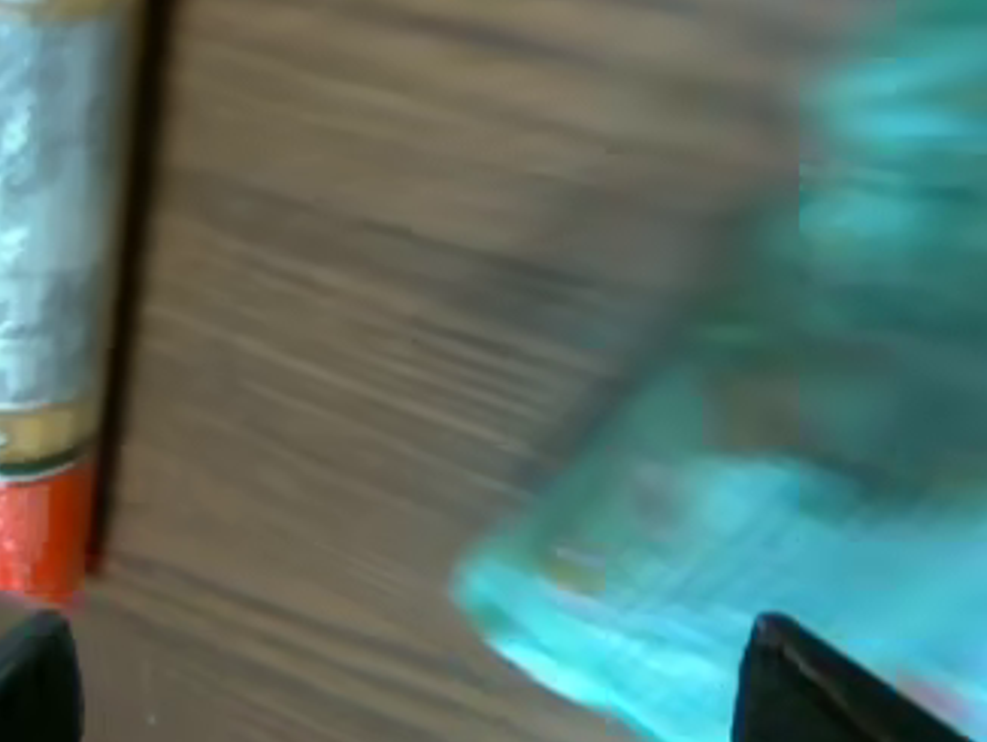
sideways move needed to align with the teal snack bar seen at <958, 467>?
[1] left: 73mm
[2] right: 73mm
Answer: [2] right: 73mm
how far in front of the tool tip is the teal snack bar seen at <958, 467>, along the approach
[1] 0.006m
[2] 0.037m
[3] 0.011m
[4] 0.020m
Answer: [2] 0.037m
